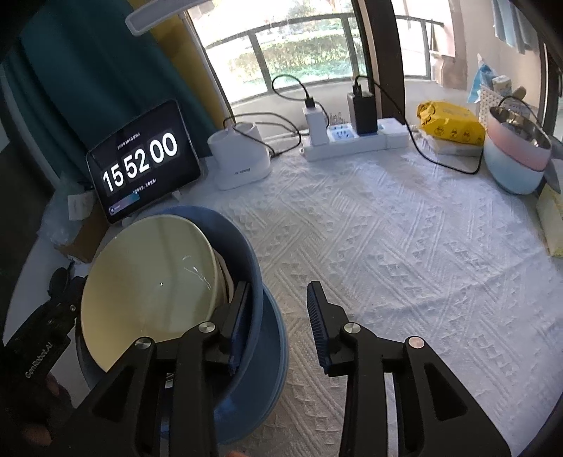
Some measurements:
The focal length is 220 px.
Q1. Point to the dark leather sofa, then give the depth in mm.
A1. I don't see any dark leather sofa in this image.

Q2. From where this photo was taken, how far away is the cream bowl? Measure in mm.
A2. Roughly 161 millimeters.

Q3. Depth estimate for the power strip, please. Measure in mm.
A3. Roughly 313 millimeters.

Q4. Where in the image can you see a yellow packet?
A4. 450,122

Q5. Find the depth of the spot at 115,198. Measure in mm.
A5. Roughly 353 millimeters.

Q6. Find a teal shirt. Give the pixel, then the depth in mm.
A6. I can't spot any teal shirt.

